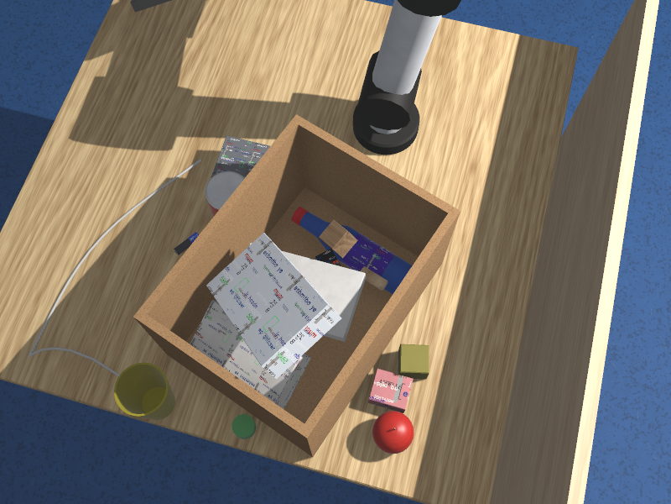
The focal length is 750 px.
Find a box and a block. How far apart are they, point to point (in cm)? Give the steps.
Box: pixel (390, 391), depth ≈ 119.8 cm
Block: pixel (413, 361), depth ≈ 120.3 cm
Difference in the image plane ≈ 6.0 cm
Depth difference = 120.3 − 119.8 = 0.5 cm
Distance = √(difference in the image plane² + depth difference²) = √(6.0² + 0.5²) = 6.0 cm
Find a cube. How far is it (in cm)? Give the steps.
Location: (338, 238)
Opposite edges: (326, 228), (350, 248)
Apparent size = √((350 − 326)² + (248 − 228)²) = 31 px
Real size ≈ 4.9 cm
Distance from the camera = focal length × real size / apparent size = 750 × 4.9 / 31 = 118.5 cm
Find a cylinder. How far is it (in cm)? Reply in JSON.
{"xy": [243, 427], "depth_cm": 118.9}
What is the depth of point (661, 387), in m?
2.134
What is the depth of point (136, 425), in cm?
210.4
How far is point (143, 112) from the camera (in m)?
1.435
